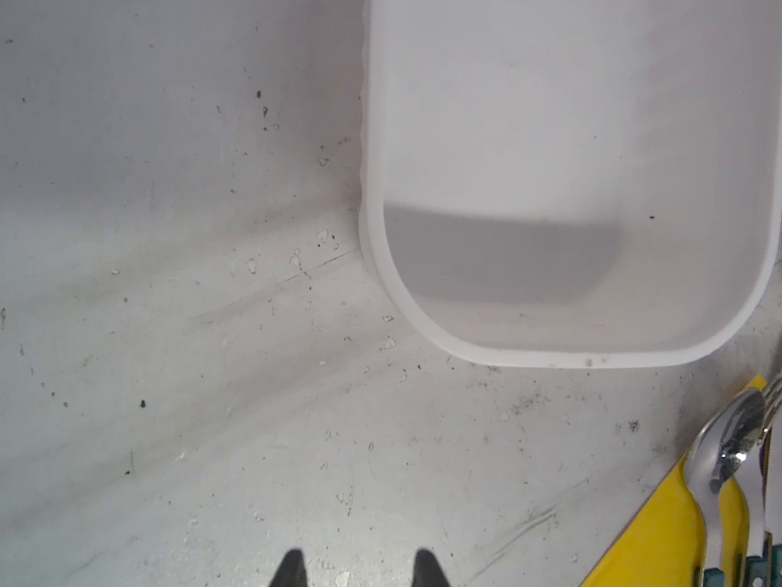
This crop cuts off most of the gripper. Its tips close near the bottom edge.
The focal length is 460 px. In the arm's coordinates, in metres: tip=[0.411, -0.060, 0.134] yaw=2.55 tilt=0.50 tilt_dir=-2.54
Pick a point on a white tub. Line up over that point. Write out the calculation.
White tub: at (581, 47)
Going straight down, the gripper lands at: (308, 438)
Offset right in the image ≈ 0.134 m
Offset up in the image ≈ 0.174 m
Image right, in the arm's axes = (cos(yaw), sin(yaw)) = (cos(2.55), sin(2.55)) = (-0.830, 0.558)
Image up, in the arm's axes = (-sin(yaw), cos(yaw)) = (-0.558, -0.830)
Move = offset right · image right + offset up · image up = 0.134 · (-0.830, 0.558) + 0.174 · (-0.558, -0.830) = (-0.208, -0.070) m
Goal = tip + move = (0.411, -0.060) + (-0.208, -0.070) = (0.203, -0.130) m
Distance to move = √((-0.208)² + (-0.070)²) = 0.219 m
Lined up to begin with (within 0.02 m)? 0.219 ≥ 0.02, so no
